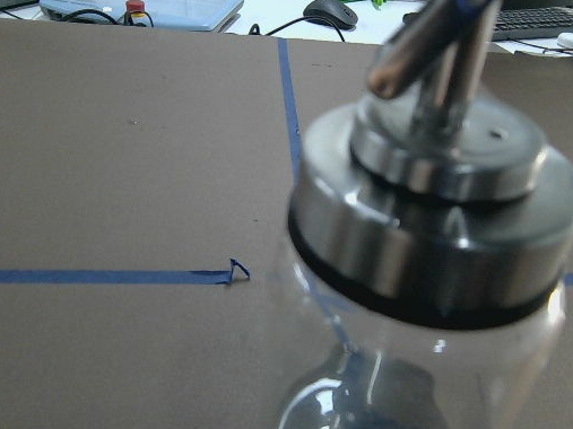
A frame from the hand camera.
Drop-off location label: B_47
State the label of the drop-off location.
B_47
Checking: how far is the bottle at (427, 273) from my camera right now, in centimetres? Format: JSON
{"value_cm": 9.5}
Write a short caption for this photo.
Glass container on a taped tabletop
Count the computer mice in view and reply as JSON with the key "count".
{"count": 1}
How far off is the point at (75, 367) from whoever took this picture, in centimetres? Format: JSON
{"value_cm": 24.4}
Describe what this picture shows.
A clear container with a shiny metal top stands close to the camera on a brown surface marked with blue tape, with a black mouse, a keyboard and cables in the background.
